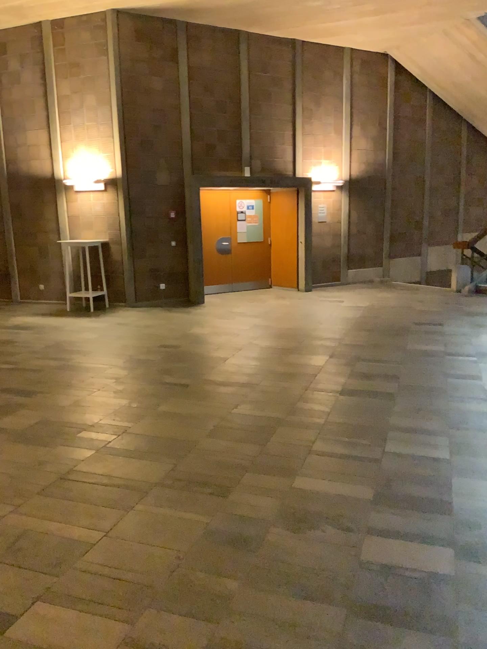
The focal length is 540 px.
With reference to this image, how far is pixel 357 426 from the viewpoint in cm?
392

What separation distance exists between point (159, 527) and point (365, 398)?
7.68 feet

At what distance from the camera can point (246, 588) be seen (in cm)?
224

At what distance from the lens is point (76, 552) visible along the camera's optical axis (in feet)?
8.17

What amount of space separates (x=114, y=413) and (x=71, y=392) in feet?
2.30

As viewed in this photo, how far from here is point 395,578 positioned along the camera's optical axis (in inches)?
89.6

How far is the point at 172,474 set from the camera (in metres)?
3.25

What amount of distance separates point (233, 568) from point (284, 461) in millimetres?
1087

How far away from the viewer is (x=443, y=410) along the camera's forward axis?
4168mm

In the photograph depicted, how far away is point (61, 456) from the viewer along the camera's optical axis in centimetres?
351

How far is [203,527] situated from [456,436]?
6.41ft

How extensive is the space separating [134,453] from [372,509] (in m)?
1.56

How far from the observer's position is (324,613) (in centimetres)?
209

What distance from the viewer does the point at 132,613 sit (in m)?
2.11

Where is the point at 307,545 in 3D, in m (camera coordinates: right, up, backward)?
(0.30, -1.06, -2.52)

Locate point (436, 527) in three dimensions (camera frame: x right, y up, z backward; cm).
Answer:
(95, -103, -264)

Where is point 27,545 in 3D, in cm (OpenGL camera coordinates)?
(-102, -108, -256)
